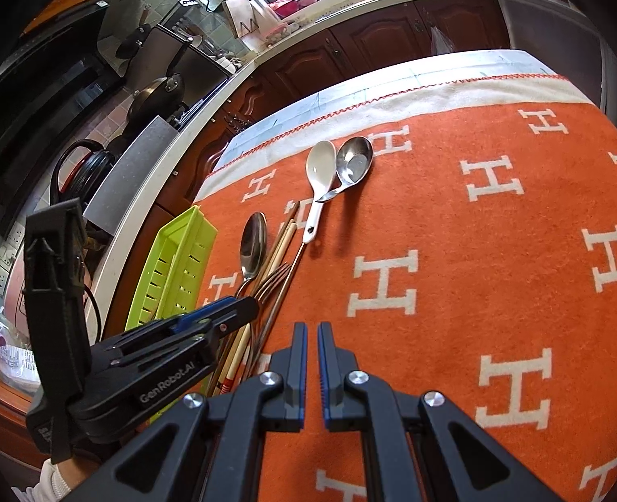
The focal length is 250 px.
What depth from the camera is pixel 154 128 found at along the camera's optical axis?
49.7 cm

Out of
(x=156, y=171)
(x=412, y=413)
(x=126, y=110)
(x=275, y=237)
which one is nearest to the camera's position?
(x=412, y=413)

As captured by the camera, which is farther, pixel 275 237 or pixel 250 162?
pixel 250 162

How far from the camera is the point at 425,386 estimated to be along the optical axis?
0.357ft

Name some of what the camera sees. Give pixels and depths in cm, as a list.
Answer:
- orange cloth [451, 212]: 15.1 cm

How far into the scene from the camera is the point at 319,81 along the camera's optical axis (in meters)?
0.891

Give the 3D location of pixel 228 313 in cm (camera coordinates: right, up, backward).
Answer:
(-5.4, -4.2, -15.7)

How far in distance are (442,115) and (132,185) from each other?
586mm

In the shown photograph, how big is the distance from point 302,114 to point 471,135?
29.1cm

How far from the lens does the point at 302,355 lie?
9.1cm

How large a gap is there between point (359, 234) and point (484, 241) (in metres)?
0.093

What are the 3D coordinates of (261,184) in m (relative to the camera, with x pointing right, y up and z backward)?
(-0.061, 0.088, -0.313)

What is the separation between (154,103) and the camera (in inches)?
23.98

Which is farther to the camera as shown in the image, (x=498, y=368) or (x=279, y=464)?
(x=279, y=464)

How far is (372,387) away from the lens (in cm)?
7.1

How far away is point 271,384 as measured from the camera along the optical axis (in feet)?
0.240

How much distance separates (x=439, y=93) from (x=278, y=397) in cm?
32.6

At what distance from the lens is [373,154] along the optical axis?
22.3cm
